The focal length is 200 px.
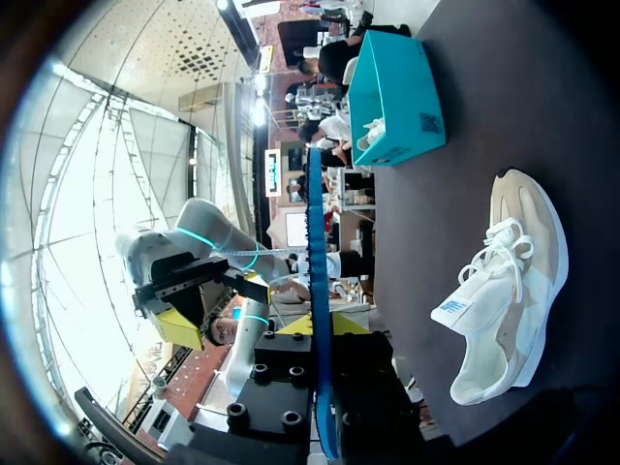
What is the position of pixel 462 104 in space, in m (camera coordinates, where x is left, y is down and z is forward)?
(-0.253, -0.245, 0.246)

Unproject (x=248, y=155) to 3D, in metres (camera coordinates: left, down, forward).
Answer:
(2.545, -2.792, 6.143)

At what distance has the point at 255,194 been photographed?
6.643m

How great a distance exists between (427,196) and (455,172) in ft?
0.422

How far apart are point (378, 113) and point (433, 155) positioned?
0.378 m

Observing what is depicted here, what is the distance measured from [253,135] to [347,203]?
507.5 cm

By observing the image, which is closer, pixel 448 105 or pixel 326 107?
pixel 448 105

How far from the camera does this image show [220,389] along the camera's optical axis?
81.74 inches

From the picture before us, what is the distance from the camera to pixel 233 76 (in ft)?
13.535

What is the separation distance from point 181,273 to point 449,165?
0.482 metres

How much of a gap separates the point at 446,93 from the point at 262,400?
0.500m

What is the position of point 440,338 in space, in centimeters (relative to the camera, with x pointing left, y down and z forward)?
(-27.3, 23.5, 38.0)

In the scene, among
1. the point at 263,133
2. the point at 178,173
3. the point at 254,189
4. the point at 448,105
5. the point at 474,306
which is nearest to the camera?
the point at 474,306

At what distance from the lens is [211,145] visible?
5157 mm

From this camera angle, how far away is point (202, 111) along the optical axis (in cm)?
446.8

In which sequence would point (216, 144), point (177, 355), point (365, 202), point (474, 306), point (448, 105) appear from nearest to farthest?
1. point (474, 306)
2. point (448, 105)
3. point (365, 202)
4. point (177, 355)
5. point (216, 144)

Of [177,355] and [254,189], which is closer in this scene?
[177,355]

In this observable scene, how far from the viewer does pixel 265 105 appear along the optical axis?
5.182 m

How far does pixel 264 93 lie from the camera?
16.231 feet

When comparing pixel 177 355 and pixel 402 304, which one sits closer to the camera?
pixel 402 304

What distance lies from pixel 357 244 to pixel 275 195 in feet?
14.688

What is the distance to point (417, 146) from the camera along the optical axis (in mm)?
389

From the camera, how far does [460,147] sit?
29.1cm
